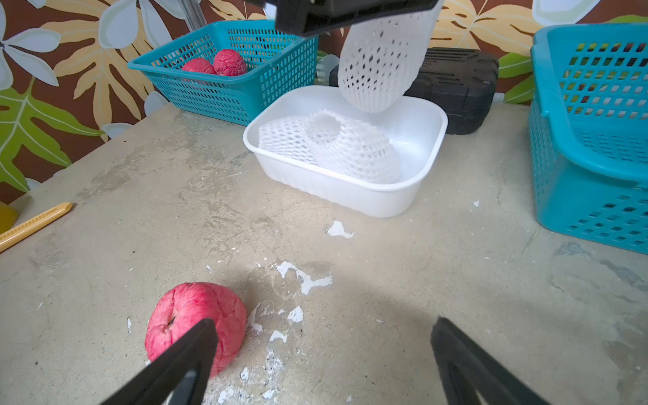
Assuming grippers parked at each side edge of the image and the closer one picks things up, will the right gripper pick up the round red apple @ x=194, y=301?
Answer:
No.
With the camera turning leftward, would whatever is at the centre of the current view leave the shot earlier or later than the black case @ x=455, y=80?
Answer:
Later.
